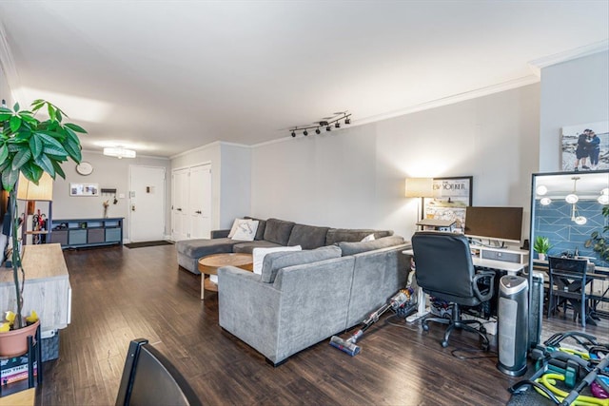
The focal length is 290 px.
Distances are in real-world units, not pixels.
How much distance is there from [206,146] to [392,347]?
19.0 feet

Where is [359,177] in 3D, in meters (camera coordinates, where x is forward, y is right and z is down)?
(4.59, 0.86, -0.40)

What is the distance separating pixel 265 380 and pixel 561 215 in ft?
9.14

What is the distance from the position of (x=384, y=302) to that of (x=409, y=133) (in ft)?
7.39

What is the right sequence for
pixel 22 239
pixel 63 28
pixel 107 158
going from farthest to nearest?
pixel 107 158, pixel 22 239, pixel 63 28

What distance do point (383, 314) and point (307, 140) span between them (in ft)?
10.8

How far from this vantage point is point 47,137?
1.81 meters

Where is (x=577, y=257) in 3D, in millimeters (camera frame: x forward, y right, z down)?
(2463, 2288, 455)

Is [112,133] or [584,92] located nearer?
[584,92]

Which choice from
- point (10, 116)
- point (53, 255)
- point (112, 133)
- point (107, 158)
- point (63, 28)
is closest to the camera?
point (10, 116)

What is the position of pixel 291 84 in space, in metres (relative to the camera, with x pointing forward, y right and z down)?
(3.19, -0.14, -1.29)

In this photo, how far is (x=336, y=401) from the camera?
1.91 meters

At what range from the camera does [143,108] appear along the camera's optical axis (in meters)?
4.09

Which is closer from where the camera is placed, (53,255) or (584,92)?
(584,92)

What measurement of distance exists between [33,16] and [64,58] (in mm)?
683

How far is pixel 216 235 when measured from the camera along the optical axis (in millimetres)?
5906

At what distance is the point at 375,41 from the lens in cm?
233

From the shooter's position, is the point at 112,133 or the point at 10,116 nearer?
the point at 10,116

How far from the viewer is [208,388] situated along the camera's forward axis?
2.03 m

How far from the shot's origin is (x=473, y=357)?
248 cm

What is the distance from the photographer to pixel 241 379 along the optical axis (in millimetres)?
2117

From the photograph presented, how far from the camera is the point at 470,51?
2.50 meters

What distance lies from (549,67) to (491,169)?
106 cm
